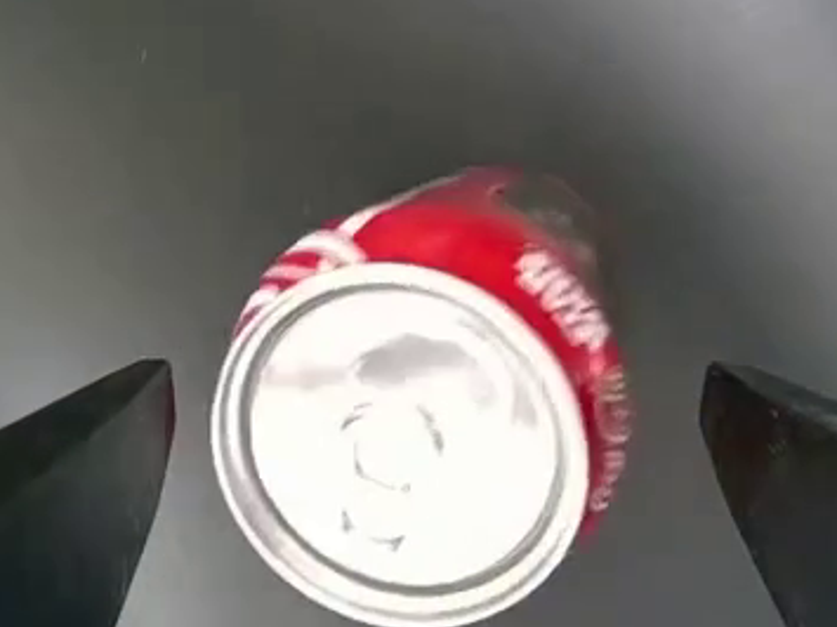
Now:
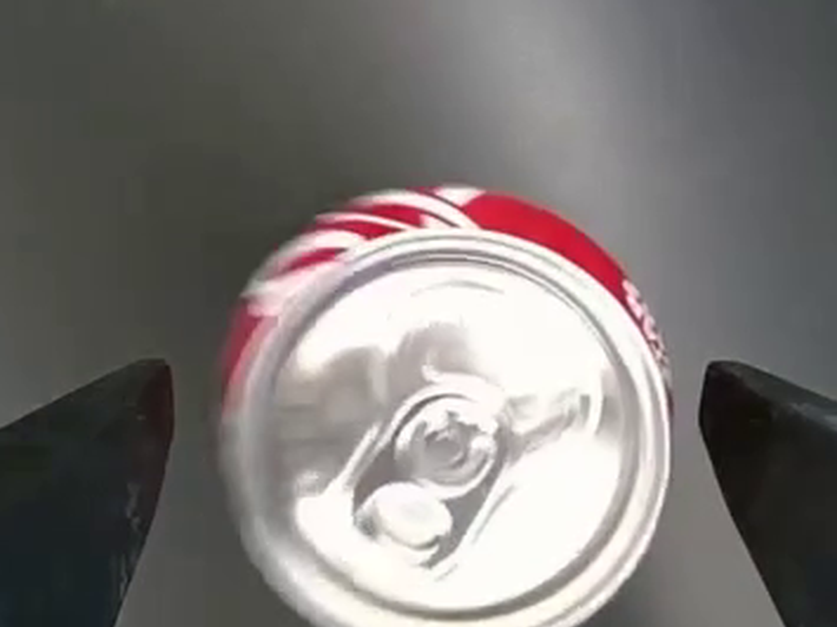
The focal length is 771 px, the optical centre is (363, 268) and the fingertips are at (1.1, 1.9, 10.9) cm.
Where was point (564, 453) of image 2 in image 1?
[496, 456]
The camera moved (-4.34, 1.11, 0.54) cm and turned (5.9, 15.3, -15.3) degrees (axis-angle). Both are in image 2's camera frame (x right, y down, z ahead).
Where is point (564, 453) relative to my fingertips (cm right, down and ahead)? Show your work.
Same point in image 1: (496, 456)
Lens distortion: small
Without the rotation = (496, 456) rotated by (-5.9, -15.3, 15.3) degrees = (225, 544)
Parallax in x = 225 - 564 = -339 px
Pixels from centre = 225 - 363 = -138 px
Depth = (focal length × move right - pixels from centre × move ahead) / parallax = (771 × (-4.34) - (-138) × 0.54) / (-339) = (-3346.14 - (-74.52)) / (-339) = -3271.62 / (-339) = 9.7 cm
Right of the camera = (x - centre x) × depth / focal length = (564 - 363) × 9.7 / 771 = 2.5 cm
Down from the camera = (y - centre y) × depth / focal length = (453 - 268) × 9.7 / 771 = 2.3 cm
Offset = (right, down, depth) - fingertips = (2.5, 2.3, 9.7) - (1.1, 1.9, 10.9) = (1.4, 0.4, -1.2) cm
Would the fingertips close on that exact spot? yes
